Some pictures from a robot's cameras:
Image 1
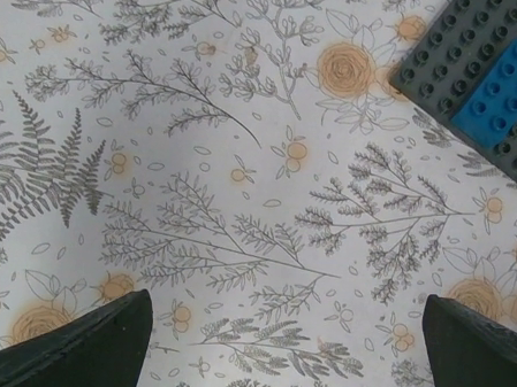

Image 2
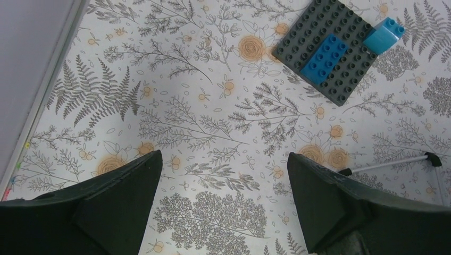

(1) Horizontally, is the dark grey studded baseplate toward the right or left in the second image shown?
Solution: right
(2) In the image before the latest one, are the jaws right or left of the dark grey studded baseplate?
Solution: left
